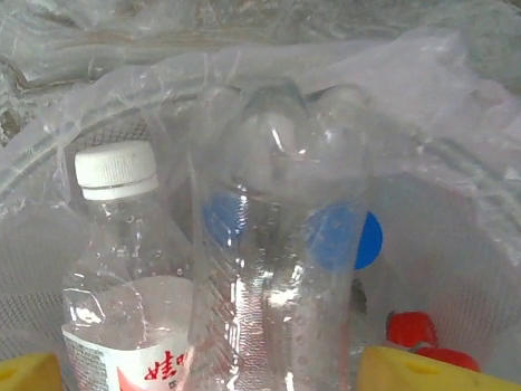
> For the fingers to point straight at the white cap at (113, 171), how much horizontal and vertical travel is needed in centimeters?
The lateral and vertical move bringing the gripper in line with the white cap at (113, 171) is 3.7 cm to the left and 1.2 cm up.
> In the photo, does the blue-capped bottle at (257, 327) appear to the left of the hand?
No.
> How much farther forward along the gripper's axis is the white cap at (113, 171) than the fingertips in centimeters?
Moving straight along its axis, the tool tip reaches the level of the white cap at (113, 171) after 9.0 cm.
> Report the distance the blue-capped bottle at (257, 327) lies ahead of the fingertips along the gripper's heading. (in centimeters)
Only counting the approach direction, the blue-capped bottle at (257, 327) is forward of the fingertip plane by 3.6 cm.
